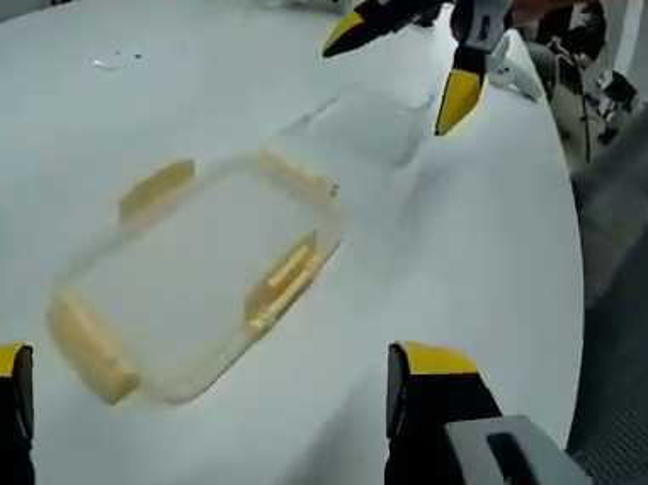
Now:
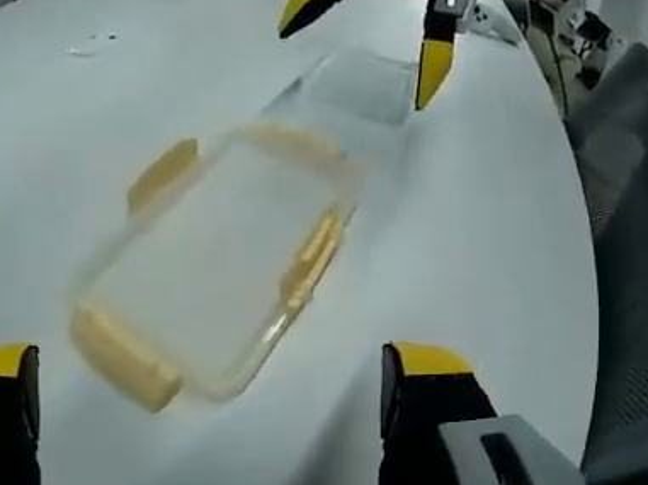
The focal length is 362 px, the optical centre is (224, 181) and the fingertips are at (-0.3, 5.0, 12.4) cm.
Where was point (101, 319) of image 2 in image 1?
[77, 311]
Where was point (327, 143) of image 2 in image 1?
[323, 178]
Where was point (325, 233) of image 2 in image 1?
[297, 263]
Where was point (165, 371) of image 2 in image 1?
[123, 367]
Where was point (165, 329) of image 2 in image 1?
[134, 330]
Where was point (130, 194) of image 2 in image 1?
[121, 203]
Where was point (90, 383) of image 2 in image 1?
[60, 369]
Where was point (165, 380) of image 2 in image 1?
[121, 375]
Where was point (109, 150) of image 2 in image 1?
[114, 161]
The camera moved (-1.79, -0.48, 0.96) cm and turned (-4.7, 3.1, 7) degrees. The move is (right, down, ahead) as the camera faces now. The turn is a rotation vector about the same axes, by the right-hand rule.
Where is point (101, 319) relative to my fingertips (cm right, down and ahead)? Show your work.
Same point in image 1: (77, 311)
Lens distortion: too large to triangulate
Estimated depth ≈ 15.7 cm
Right of the camera ≈ -5.9 cm
Down from the camera ≈ 6.6 cm
From the fingertips = (right, down, depth) − fingertips = (-5.9, 6.6, 15.7) − (-0.3, 5.0, 12.4) = (-5.6, 1.6, 3.3) cm
Between the fingers? no
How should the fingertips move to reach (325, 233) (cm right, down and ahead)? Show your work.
Same point in image 1: (297, 263)
Lens distortion: small
Without the rotation = (297, 263) rotated by (4.7, -3.1, -7) degrees = (283, 224)
Disparity in x = 283 − 325 = -42 px
Pixels from centre = 283 − 224 = 59 px
Depth = (focal length × move right − pixels from centre × move ahead) / disparity = (362 × (-1.79) − 59 × 0.96) / (-42) = (-647.98 − 56.64) / (-42) = -704.62 / (-42) = 16.8 cm
Right of the camera ≈ 4.9 cm
Down from the camera ≈ 2.5 cm
From the fingertips = (right, down, depth) − fingertips = (4.9, 2.5, 16.8) − (-0.3, 5.0, 12.4) = (5.2, -2.5, 4.4) cm
Between the fingers? no
